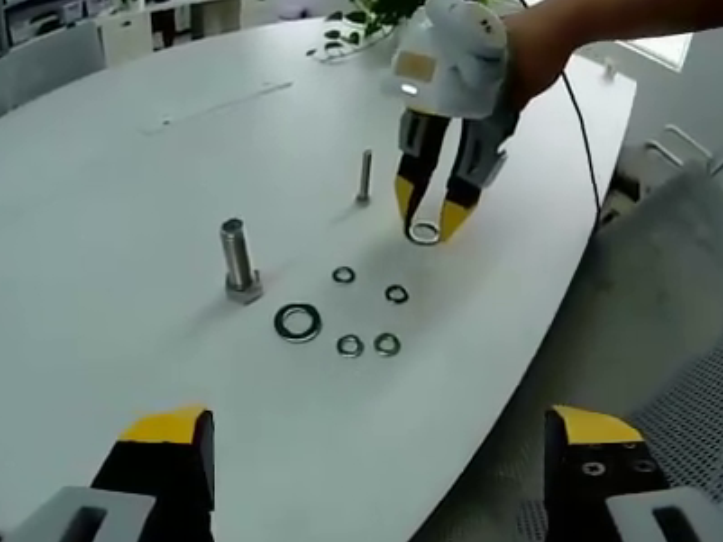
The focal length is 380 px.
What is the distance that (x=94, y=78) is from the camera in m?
0.73

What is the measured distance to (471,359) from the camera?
26.8 centimetres

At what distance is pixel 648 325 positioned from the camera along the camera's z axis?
9.68 inches

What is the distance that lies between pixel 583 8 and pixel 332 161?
32.8 cm

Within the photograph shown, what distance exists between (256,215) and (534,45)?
28.9 centimetres

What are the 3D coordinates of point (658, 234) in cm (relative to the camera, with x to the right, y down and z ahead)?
(29.4, -3.1, 29.3)

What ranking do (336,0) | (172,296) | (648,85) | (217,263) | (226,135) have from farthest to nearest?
(336,0)
(648,85)
(226,135)
(217,263)
(172,296)

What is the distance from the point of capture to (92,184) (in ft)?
1.27

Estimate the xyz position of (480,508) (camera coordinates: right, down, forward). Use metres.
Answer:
(0.070, 0.144, 0.189)

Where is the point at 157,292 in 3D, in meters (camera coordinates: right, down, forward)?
(-0.169, 0.020, 0.285)

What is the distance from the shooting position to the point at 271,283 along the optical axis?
305mm

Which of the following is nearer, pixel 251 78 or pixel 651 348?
pixel 651 348

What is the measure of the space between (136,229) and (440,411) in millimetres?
325

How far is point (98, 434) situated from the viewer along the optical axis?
7.64 inches

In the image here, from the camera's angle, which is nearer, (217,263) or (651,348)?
(651,348)

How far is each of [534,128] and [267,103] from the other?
0.47 m

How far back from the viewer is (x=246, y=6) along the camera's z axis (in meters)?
2.40

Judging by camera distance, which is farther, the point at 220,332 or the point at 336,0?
the point at 336,0

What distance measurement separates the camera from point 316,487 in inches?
7.75

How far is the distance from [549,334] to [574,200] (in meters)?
0.23

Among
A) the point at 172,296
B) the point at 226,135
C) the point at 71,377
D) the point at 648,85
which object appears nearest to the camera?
the point at 71,377

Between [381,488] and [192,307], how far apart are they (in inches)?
7.62

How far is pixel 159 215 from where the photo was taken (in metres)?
0.35
